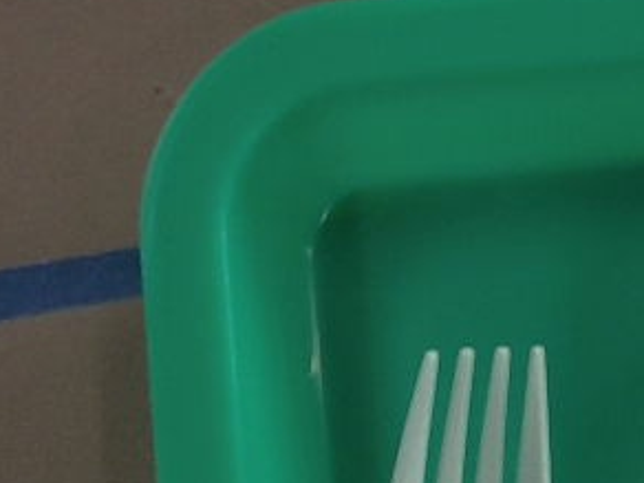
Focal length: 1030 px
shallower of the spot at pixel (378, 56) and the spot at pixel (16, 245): the spot at pixel (378, 56)
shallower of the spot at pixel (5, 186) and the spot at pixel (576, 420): the spot at pixel (576, 420)
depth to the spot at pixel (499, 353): 19 cm
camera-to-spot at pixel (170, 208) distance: 17 cm
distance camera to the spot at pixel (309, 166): 18 cm
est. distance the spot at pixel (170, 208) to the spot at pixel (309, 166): 3 cm
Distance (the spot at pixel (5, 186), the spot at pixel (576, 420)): 12 cm
